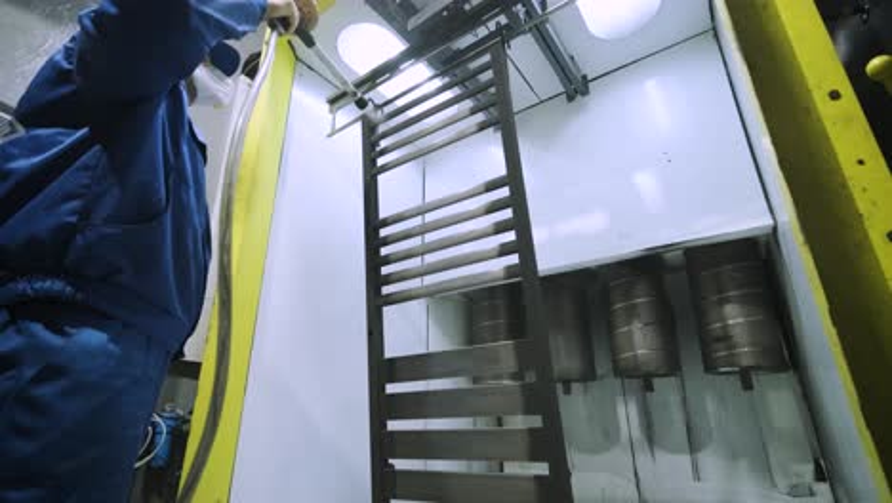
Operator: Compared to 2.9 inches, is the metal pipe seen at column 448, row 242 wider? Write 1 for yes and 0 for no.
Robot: 0
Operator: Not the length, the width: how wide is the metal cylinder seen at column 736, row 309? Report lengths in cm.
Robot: 31.5 centimeters
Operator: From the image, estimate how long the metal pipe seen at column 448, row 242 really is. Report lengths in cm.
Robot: 47.0 centimeters
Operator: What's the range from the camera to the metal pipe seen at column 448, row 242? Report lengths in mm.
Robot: 1768 millimeters
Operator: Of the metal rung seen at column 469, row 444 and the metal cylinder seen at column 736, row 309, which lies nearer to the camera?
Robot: the metal rung
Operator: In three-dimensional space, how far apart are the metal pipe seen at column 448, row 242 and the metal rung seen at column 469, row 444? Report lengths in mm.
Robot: 682 millimeters
